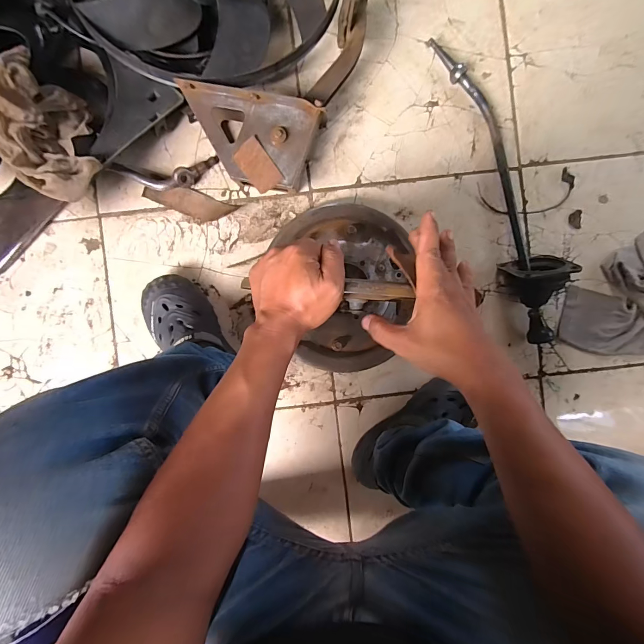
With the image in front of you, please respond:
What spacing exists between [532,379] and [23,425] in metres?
0.745

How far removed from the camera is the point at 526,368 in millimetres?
667

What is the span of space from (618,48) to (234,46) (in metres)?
0.695

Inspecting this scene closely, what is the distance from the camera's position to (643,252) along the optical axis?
652mm

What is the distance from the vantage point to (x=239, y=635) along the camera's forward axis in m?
0.294

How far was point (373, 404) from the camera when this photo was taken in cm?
66.5

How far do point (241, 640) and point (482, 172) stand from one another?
0.751 m

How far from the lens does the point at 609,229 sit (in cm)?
65.8

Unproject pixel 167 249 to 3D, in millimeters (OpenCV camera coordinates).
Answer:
(-291, -137, 654)

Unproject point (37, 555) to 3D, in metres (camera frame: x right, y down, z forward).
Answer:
(-0.170, 0.140, 0.208)

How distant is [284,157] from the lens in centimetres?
59.1

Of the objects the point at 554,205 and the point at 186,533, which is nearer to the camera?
the point at 186,533

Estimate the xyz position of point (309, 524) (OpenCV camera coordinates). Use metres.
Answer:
(-0.023, 0.380, 0.650)

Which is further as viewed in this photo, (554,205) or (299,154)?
(554,205)

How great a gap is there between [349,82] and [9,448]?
71.8 centimetres

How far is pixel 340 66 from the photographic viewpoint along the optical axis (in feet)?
1.901

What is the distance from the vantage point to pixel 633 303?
648 mm

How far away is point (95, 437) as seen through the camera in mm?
270

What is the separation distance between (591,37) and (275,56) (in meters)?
0.582

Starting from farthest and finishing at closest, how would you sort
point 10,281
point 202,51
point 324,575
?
point 10,281 > point 202,51 > point 324,575

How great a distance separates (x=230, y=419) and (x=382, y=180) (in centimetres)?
54.6

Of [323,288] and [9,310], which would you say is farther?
[9,310]

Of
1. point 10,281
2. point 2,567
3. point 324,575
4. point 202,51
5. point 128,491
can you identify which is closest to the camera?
point 2,567
